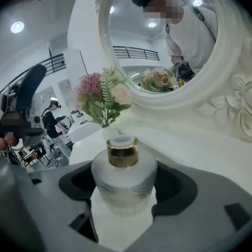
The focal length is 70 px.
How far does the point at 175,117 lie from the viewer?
7.48 inches

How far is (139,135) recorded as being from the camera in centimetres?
21.5

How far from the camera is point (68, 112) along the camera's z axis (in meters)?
2.272

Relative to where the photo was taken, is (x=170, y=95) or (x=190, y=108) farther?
(x=170, y=95)

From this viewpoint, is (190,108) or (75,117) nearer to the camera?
(190,108)

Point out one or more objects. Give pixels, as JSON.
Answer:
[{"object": "small bottle", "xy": [122, 172]}]

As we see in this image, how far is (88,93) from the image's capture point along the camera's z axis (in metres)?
0.161

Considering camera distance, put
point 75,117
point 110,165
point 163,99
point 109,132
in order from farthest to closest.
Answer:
point 75,117 → point 109,132 → point 163,99 → point 110,165

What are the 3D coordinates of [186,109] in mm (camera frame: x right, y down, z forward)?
(151, -41, 153)

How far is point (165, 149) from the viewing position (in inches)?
5.57

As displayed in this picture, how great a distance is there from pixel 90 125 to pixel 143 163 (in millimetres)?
1083

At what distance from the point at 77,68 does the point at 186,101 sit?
1.216m

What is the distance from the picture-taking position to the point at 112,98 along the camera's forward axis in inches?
6.15

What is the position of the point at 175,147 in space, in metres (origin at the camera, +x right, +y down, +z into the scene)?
(0.102, 0.044, 0.134)

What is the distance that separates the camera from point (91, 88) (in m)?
0.150

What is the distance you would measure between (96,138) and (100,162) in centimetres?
46.0

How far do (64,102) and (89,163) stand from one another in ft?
10.240

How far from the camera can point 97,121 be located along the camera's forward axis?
251 millimetres
